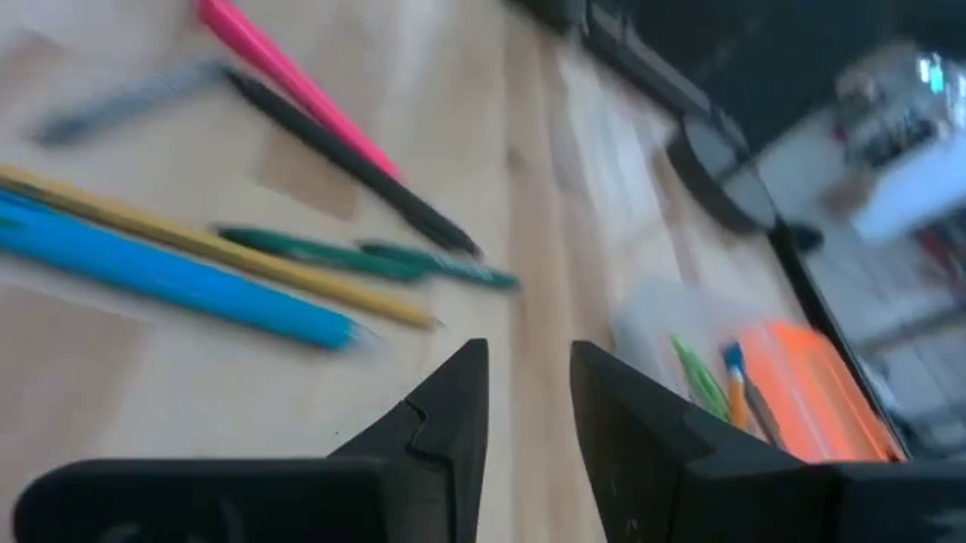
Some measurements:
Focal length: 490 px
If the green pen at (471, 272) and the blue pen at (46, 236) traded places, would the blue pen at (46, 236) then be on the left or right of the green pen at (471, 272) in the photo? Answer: right
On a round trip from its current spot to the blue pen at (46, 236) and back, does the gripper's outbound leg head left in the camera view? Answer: yes
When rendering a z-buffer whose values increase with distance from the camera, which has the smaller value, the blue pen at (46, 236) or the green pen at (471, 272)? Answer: the blue pen
